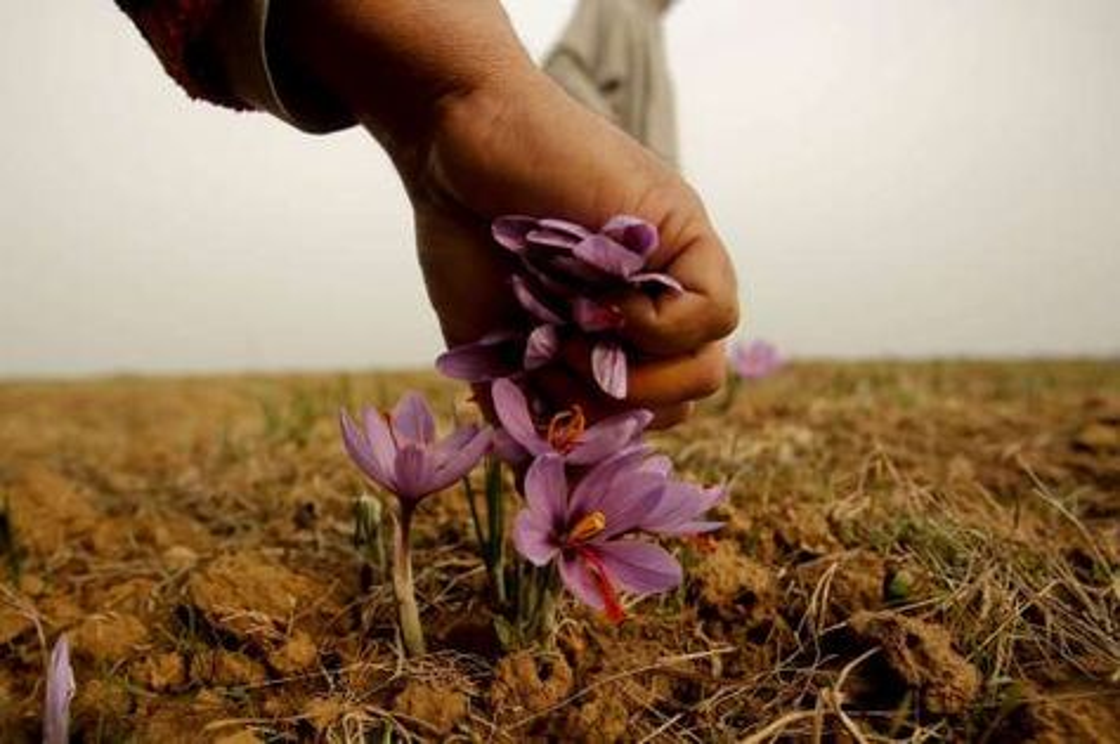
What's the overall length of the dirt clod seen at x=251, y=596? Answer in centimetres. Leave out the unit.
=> 3.7
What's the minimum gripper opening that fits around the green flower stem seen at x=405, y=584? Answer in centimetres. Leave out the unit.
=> 0.5
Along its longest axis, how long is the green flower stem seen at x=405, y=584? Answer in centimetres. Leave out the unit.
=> 4.3
